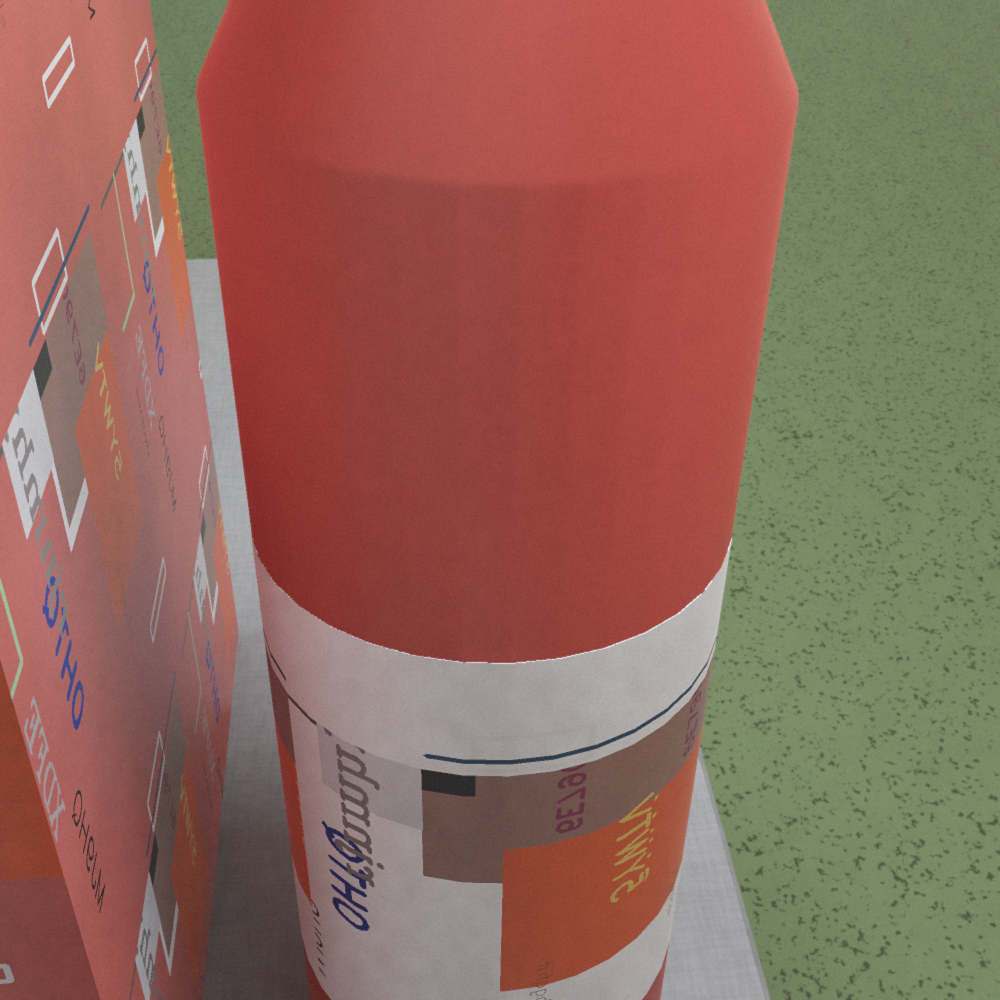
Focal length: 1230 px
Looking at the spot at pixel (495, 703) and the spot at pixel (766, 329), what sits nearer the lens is the spot at pixel (495, 703).
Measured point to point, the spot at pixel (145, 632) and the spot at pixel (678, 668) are 0.12 meters apart.
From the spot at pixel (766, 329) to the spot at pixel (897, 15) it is 2.37 meters.
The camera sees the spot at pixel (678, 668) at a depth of 0.21 meters.
